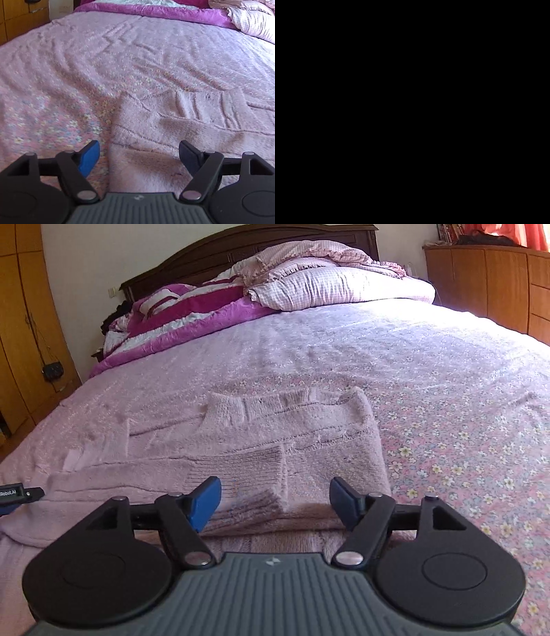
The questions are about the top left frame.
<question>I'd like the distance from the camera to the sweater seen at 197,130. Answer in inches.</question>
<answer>It's about 7.8 in away.</answer>
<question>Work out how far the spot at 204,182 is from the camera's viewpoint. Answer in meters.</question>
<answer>0.069 m, roughly.</answer>
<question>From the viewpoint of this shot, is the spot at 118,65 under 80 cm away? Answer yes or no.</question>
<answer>Yes.</answer>
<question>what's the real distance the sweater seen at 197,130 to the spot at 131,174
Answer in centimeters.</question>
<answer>Best guess: 9.4 cm.</answer>
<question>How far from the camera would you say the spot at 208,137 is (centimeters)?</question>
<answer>The camera is 18.9 cm from the spot at 208,137.</answer>
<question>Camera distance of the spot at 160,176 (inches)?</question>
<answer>It's roughly 5.9 in from the lens.</answer>
